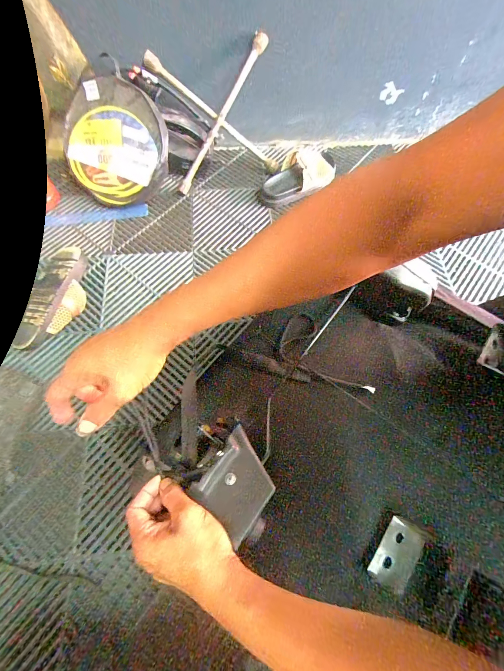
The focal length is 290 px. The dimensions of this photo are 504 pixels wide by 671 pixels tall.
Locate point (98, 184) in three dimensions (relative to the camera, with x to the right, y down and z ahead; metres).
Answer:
(-0.384, -0.379, 0.736)

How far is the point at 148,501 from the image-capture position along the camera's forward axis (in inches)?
12.78

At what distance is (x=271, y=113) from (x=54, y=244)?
2.315ft

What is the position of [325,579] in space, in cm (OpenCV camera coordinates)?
(7.9, 26.2, 31.6)

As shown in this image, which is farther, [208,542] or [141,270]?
[141,270]

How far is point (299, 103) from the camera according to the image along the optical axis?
0.815m

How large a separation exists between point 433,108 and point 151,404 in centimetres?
109.4

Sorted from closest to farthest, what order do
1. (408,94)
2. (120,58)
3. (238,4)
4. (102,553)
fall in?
1. (102,553)
2. (238,4)
3. (120,58)
4. (408,94)

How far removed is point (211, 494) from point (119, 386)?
152 millimetres

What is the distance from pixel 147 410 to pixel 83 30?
0.785 m

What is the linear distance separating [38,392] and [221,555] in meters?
0.461

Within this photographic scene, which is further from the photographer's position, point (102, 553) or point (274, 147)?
point (274, 147)

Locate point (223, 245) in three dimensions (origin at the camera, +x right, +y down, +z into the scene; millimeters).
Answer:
(-69, -222, 724)

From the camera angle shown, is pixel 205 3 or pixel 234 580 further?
pixel 205 3

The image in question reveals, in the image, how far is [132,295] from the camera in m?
0.661

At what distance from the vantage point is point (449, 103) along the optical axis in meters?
0.847

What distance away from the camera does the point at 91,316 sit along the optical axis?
0.639 m

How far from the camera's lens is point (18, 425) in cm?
51.4

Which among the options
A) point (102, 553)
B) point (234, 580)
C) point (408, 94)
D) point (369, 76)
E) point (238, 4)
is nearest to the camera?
point (234, 580)

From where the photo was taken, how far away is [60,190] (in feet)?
2.559

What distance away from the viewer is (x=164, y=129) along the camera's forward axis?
0.666 meters

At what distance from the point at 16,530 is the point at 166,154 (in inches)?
30.86

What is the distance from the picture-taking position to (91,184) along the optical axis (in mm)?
738
